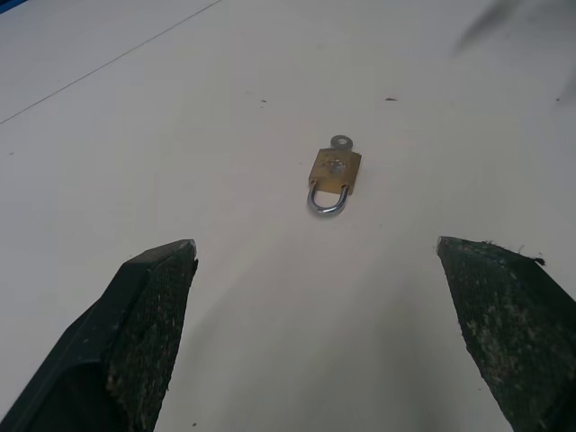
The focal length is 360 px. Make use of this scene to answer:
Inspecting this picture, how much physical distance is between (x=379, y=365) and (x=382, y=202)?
0.078 meters

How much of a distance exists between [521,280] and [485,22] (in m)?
0.245

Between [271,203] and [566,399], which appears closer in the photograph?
[566,399]

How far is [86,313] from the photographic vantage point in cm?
6.8

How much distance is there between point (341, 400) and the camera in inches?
4.67

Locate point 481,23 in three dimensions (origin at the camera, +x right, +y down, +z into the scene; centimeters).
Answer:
(13.4, -13.5, 24.2)

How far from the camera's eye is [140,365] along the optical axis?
0.066m

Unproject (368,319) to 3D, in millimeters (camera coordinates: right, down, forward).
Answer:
(31, 39, 137)

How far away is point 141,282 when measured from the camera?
0.068 meters

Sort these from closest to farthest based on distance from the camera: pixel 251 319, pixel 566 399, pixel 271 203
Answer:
pixel 566 399 < pixel 251 319 < pixel 271 203

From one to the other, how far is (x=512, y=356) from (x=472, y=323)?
1.5 cm

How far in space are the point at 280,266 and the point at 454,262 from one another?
0.083m

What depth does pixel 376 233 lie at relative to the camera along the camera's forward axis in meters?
0.161

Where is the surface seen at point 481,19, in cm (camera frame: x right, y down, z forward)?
(13.6, -13.9, 24.4)

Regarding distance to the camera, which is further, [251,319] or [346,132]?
[346,132]

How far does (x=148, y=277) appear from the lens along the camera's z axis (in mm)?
71

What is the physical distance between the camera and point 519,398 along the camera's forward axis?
6.7 centimetres

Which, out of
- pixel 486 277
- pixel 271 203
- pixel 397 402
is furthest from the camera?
pixel 271 203

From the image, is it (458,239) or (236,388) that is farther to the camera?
(236,388)

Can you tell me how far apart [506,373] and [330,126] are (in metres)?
0.164

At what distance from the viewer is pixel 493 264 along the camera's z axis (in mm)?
75

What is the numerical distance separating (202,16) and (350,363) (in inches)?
12.84

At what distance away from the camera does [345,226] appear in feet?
0.550
